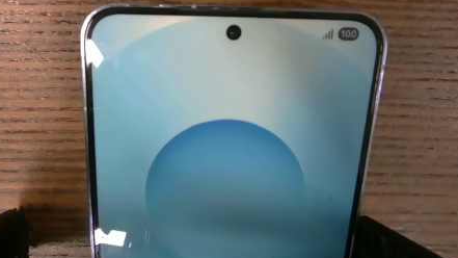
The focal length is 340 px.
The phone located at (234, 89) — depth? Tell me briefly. 3.3 inches.
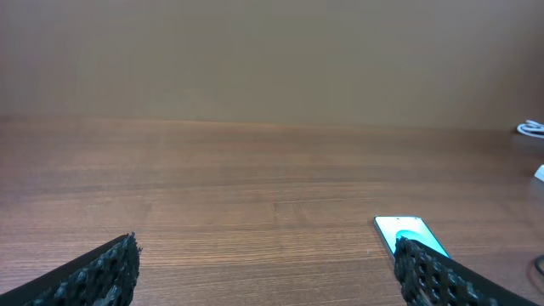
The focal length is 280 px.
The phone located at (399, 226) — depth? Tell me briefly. 14.1 inches.
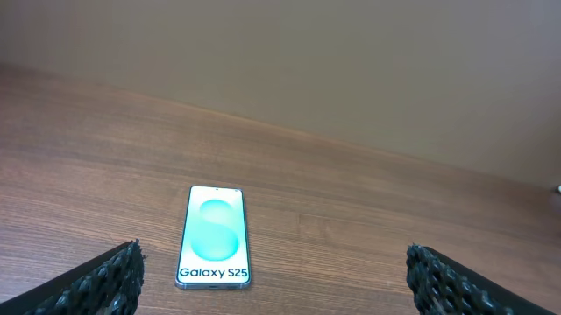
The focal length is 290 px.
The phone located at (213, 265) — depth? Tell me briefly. 10.9 inches.
